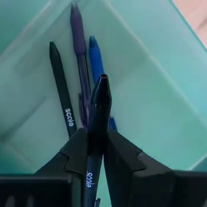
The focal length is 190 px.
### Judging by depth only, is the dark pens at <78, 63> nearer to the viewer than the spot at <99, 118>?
No.

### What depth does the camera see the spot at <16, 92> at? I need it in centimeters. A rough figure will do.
It's 17 centimetres away.

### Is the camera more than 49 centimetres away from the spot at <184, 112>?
No.

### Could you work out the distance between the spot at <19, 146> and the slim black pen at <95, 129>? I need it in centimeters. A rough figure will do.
My estimate is 13 centimetres.

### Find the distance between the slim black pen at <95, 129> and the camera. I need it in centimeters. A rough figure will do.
Maybe 9 centimetres.

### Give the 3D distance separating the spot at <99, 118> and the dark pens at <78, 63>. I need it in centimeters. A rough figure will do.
10 centimetres or so.

